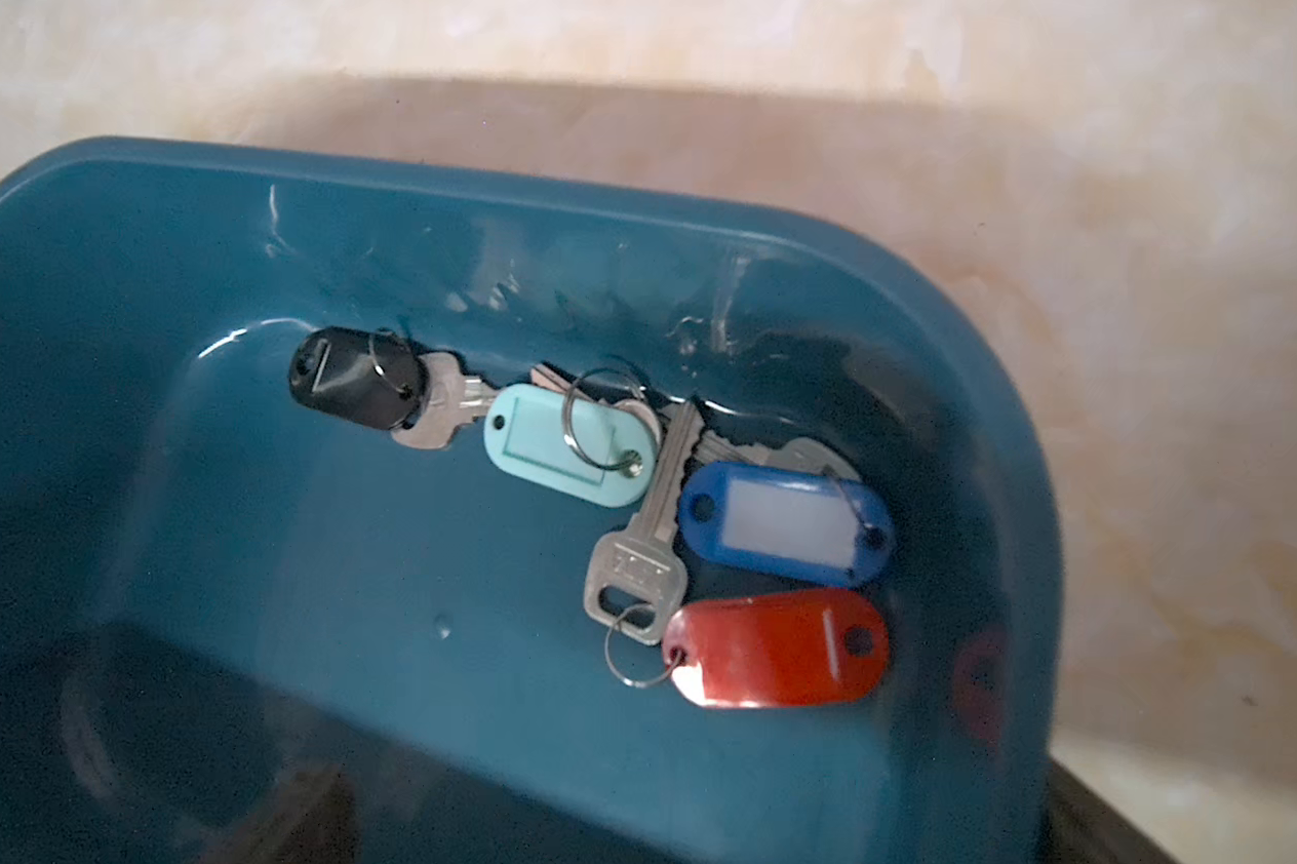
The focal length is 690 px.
**Question:** In a selfie-style mirrored version of this photo, is the black-tagged key at (354, 372) on the right side?
**Answer:** yes

**Question:** If this photo were rotated 90 degrees counterclockwise, would the black-tagged key at (354, 372) end up below or above the red tag at (785, 651)?
**Answer:** below

**Question:** To approach the pale-tagged key at (457, 402) from the side away from the red tag at (785, 651), do I come in from the left or right, in the camera view?
**Answer:** left

**Question:** If the gripper ignored the item closer to the image's top edge, which of the pale-tagged key at (457, 402) or the red tag at (785, 651) would it pick?
**Answer:** the red tag

